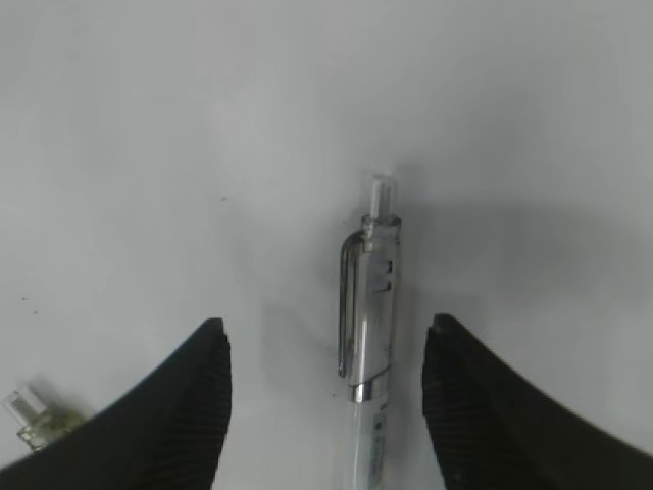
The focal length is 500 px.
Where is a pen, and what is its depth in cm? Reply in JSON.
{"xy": [370, 250], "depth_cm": 13.2}
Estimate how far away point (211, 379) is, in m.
0.101
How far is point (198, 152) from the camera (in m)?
0.143
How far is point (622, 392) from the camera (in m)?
0.137
